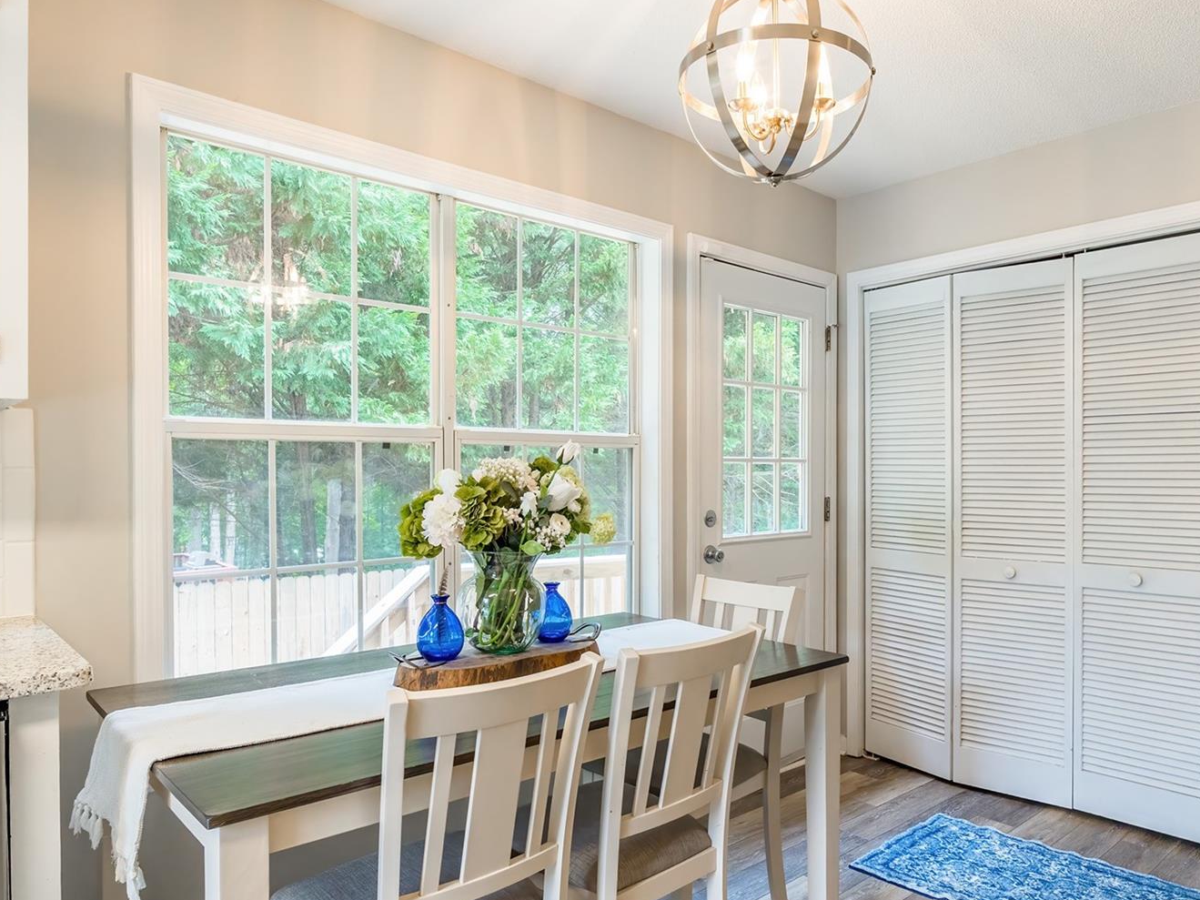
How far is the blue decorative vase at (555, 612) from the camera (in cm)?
216.0
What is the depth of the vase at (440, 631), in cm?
192.8
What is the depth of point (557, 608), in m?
2.11
